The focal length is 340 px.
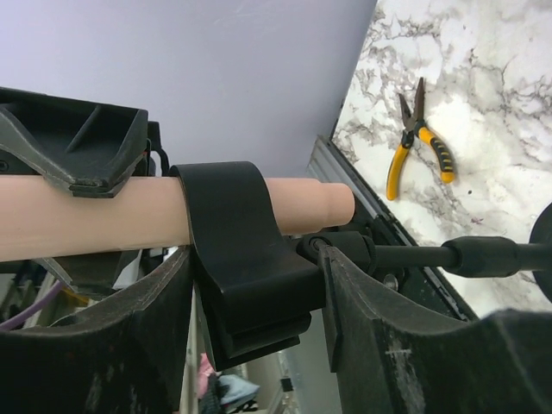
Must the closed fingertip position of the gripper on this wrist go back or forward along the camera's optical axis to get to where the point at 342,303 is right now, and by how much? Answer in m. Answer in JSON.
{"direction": "back", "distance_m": 0.041}

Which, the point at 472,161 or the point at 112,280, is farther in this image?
the point at 472,161

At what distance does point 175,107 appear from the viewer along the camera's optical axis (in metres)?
0.631

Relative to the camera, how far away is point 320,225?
190 millimetres

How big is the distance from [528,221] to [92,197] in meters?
0.340

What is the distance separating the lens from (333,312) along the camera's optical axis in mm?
123

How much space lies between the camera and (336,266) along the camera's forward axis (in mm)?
118

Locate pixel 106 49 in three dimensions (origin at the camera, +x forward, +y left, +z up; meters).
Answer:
(0.550, 0.283, 0.263)

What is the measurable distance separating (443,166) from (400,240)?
0.128 m

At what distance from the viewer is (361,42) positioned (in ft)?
2.057

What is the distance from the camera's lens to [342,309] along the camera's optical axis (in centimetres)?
10.8

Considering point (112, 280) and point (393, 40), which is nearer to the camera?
point (112, 280)

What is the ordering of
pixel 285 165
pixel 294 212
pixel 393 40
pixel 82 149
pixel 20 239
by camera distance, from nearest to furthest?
pixel 20 239 < pixel 82 149 < pixel 294 212 < pixel 393 40 < pixel 285 165

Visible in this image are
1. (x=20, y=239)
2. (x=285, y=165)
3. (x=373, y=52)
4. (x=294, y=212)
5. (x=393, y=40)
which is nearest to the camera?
(x=20, y=239)

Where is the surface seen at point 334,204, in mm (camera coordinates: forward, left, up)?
(191, -31, 3)

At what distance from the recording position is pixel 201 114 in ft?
2.133

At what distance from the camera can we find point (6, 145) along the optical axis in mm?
148

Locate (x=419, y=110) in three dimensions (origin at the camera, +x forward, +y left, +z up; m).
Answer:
(0.428, -0.180, 0.126)

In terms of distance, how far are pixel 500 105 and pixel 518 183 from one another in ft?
0.266

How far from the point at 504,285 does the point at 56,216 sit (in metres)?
0.359

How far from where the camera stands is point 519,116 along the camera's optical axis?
1.017ft

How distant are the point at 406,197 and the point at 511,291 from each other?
6.99 inches

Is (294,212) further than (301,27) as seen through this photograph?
No

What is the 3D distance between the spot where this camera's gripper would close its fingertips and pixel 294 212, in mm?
36

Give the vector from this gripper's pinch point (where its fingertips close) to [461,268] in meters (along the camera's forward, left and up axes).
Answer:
(0.033, -0.105, -0.013)

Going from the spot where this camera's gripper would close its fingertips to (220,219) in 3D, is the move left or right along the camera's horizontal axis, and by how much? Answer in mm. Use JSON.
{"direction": "left", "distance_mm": 19}
